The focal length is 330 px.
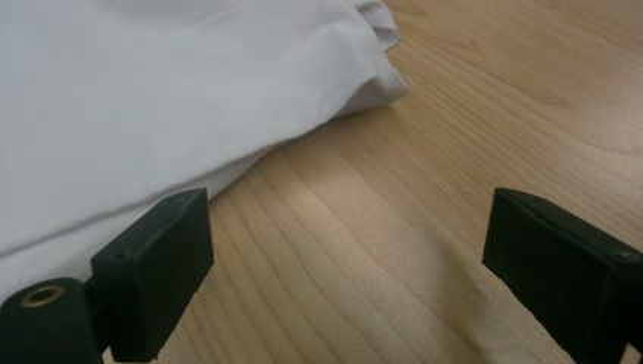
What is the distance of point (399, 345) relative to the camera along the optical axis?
4.02 inches

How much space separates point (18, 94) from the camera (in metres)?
0.153

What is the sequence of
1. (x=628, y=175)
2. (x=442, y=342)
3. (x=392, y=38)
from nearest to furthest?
(x=442, y=342) → (x=628, y=175) → (x=392, y=38)

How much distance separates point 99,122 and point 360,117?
0.114m

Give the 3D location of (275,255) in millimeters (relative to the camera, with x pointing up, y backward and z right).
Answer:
(-26, -117, -16)

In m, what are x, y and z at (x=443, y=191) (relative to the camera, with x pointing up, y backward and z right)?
(-0.004, -0.127, 0.047)

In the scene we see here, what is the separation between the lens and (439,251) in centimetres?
11.6

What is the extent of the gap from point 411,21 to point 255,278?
0.152 m

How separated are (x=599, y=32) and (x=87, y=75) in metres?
0.254

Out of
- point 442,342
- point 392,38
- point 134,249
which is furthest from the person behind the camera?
point 392,38

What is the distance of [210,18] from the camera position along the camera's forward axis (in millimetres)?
174

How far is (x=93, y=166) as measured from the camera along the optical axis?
0.130 metres

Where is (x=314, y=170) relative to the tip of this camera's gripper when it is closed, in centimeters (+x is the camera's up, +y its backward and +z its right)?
(1.1, -2.1, -1.1)

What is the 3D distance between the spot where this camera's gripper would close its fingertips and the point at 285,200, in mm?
27

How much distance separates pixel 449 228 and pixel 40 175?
16.0 centimetres

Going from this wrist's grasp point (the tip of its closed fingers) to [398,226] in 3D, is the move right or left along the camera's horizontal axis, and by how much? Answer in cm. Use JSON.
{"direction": "right", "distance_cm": 1.9}

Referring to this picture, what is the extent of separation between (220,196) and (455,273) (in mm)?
91

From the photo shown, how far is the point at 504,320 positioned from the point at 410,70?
11.3 centimetres

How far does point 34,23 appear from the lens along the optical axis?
17.7cm

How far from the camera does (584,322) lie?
2.44 inches

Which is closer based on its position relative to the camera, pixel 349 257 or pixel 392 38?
pixel 349 257

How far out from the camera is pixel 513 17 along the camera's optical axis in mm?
174

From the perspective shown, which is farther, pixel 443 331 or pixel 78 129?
pixel 78 129

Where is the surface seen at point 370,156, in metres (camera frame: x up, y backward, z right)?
(0.010, -0.136, 0.021)

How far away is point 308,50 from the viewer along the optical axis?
5.85 inches

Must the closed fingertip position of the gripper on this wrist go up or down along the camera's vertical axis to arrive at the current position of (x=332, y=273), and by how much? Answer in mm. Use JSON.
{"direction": "down", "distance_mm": 25}

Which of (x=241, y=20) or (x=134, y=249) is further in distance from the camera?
(x=241, y=20)
